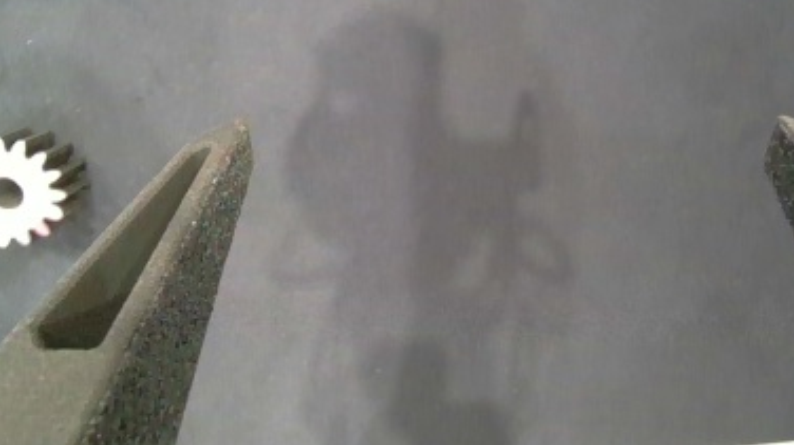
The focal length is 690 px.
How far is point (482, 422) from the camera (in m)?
0.39
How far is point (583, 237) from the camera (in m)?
0.38
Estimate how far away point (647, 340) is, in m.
0.40
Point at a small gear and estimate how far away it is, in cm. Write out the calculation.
Pixel: (17, 182)
Edges: (3, 136), (31, 240)
Apparent span = √((31 − 3)² + (240 − 136)²) = 108 px
Actual span ≈ 4.8 cm
Depth = focal length × actual span / apparent span = 690 × 4.8 / 108 = 30.7 cm
